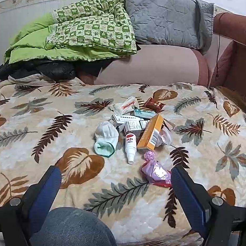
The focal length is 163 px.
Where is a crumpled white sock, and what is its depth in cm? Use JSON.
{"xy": [106, 136], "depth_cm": 43.6}
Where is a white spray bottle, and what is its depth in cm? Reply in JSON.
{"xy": [130, 145], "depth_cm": 42.1}
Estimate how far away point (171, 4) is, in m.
0.753
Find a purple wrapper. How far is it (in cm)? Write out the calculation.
Pixel: (156, 171)
Edges: (145, 178), (162, 166)
Size in the image = √((162 − 145)² + (178 − 166)²) = 21 px
Real size ≈ 4.5 cm
Distance from the camera = focal length × real size / size in the image = 163 × 4.5 / 21 = 34.9 cm
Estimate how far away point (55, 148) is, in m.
0.417
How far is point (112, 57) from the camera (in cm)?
78.2
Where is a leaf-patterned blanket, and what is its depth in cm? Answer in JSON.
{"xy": [17, 133], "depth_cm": 45.1}
